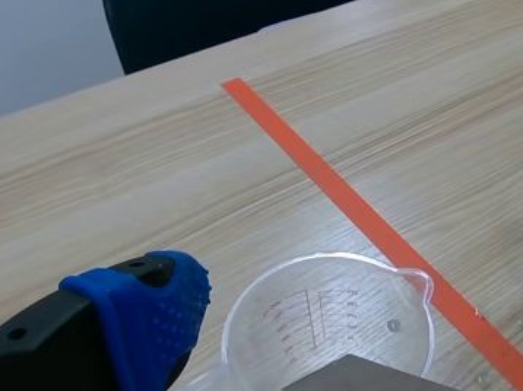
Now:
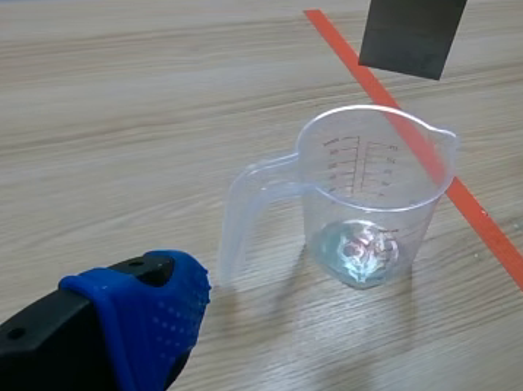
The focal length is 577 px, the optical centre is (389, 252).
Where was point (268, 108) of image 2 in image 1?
[198, 232]
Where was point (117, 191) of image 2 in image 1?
out of view
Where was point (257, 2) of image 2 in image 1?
[167, 85]
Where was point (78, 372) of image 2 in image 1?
on the gripper
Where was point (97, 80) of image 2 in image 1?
out of view
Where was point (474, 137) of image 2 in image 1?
[447, 209]
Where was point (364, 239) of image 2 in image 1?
out of view
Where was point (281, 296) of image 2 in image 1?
out of view
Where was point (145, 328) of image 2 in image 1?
on the gripper
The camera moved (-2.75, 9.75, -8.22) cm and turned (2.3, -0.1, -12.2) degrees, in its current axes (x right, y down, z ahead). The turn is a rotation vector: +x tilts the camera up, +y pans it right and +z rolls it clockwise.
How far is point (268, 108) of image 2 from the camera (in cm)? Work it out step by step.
Same point in image 1: (198, 232)
Lens distortion: small
Without the rotation = (198, 232) rotated by (-2.3, 0.1, 12.2) degrees = (206, 215)
Parallax in y = 215 − 108 = 107 px
Pixels from centre = 215 − 252 = -37 px
Depth = (focal length × move down − pixels from centre × move ahead) ÷ parallax = (577 × 9.75 − (-37) × (-8.22)) ÷ 107 = (5625.75 − 304.14) ÷ 107 = 5321.61 ÷ 107 = 49.7 cm
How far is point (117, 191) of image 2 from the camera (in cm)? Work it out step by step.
Same point in image 1: out of view, so can't triangulate
Depth ≈ 40.4 cm
